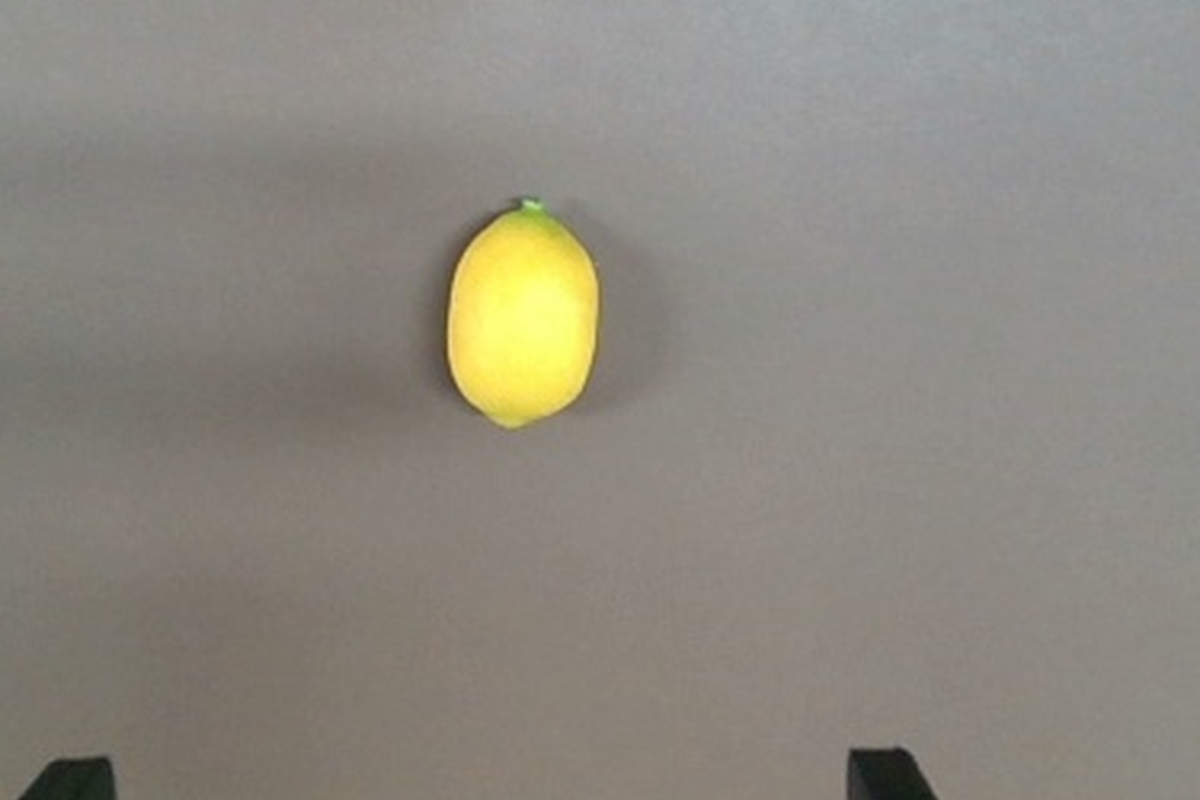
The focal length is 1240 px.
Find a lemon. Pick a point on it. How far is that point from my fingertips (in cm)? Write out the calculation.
Where the fingertips would meet: pixel (486, 769), depth ≈ 16.4 cm
Lemon: pixel (520, 312), depth ≈ 47.6 cm
Ahead = object depth - fingertip depth = 47.6 - 16.4 = 31.2 cm
Right of the fingertips ≈ -0.8 cm
Down from the fingertips ≈ -6.2 cm
Distance = √(ahead² + right² + down²) = √(31.2² + (-0.8)² + (-6.2)²) = 31.8 cm
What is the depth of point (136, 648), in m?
0.577
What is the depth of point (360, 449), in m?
0.553
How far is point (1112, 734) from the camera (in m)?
0.574
